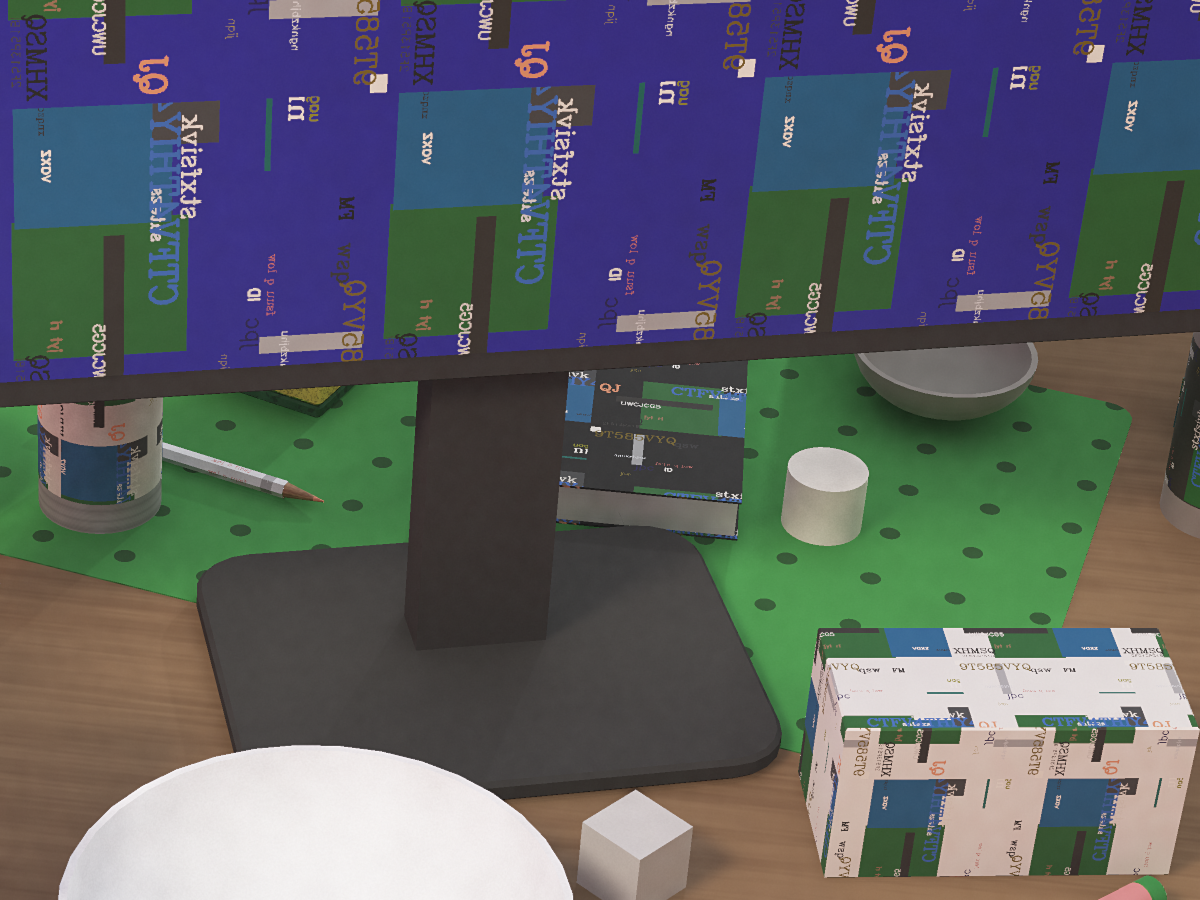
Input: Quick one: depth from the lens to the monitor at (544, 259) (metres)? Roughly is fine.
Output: 1.3
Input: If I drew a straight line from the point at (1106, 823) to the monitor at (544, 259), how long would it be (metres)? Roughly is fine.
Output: 0.3
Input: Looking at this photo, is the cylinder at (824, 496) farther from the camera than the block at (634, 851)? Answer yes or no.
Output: yes
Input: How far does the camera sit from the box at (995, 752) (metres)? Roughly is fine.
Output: 1.3
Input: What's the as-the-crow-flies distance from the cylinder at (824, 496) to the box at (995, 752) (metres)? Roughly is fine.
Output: 0.2
